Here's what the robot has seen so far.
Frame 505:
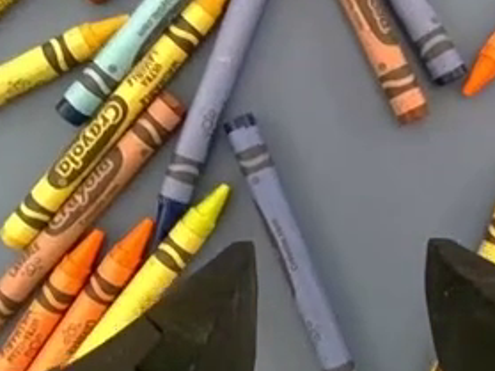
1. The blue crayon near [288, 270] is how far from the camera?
The camera is 0.151 meters from the blue crayon near [288, 270].
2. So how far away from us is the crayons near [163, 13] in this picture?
Somewhere near 0.148 meters.
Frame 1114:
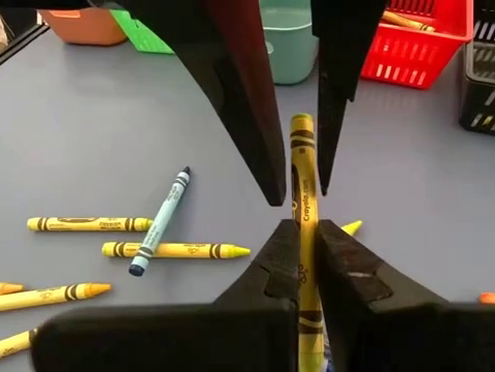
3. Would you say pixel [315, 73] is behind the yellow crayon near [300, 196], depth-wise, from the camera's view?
yes
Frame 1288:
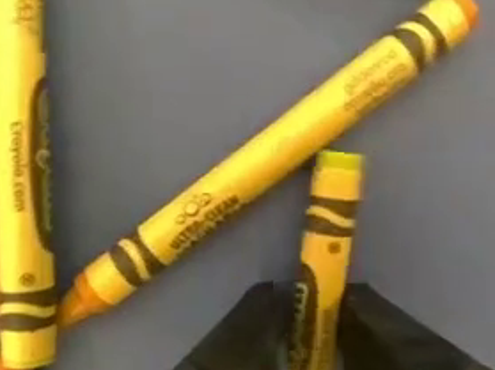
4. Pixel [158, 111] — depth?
Pixel [158, 111] sits about 0.090 meters away.
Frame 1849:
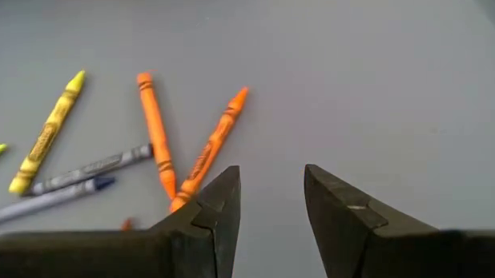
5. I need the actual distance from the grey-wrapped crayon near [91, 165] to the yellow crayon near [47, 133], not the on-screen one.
0.041 meters or so.
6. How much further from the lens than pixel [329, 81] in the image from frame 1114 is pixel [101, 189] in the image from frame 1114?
0.167 meters behind.
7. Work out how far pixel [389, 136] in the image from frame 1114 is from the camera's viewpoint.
Its depth is about 0.252 meters.
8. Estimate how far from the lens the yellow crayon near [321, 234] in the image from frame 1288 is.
About 0.093 meters.
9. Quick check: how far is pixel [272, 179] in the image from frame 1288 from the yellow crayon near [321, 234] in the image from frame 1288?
Straight line: 0.012 meters.
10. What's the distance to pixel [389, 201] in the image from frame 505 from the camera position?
Around 0.151 meters.
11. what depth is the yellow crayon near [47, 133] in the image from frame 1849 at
It's about 0.177 meters away.
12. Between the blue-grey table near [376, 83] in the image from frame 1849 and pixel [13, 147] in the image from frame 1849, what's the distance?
That's roughly 0.257 meters.
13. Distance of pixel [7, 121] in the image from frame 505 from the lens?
It's about 0.159 meters away.
